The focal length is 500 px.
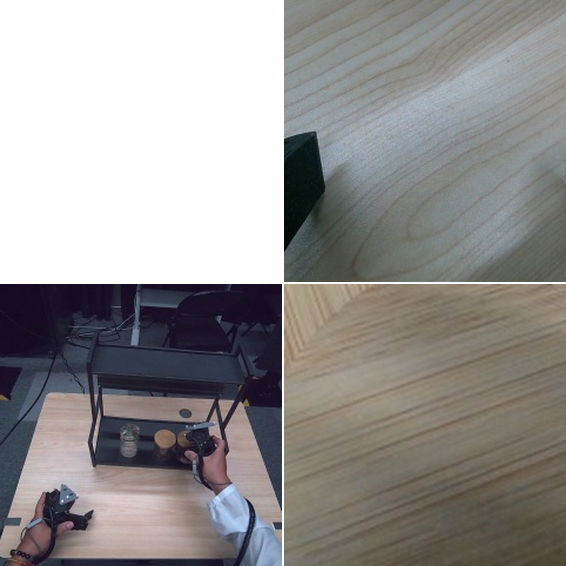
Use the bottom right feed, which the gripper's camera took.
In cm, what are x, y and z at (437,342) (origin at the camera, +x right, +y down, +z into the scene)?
(0.2, -1.1, 6.5)

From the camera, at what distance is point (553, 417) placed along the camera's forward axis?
6.1 cm

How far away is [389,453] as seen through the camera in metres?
0.06

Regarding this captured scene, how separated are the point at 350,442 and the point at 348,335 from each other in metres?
0.01

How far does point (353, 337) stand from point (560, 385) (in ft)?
0.09

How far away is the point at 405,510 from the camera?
0.06 metres

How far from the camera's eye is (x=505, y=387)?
2.45 inches

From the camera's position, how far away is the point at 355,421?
2.44 inches

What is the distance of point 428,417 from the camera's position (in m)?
0.06

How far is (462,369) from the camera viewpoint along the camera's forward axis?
0.208ft

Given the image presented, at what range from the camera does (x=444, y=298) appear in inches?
2.64

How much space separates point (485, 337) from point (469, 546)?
0.089ft

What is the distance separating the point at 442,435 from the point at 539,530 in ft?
0.05

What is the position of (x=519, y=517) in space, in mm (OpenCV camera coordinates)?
(11, 11, 57)

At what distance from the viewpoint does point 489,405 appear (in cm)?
6.1

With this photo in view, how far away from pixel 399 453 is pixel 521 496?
0.01m

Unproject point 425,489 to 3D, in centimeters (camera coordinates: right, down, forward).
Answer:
(0.0, 0.8, 5.8)
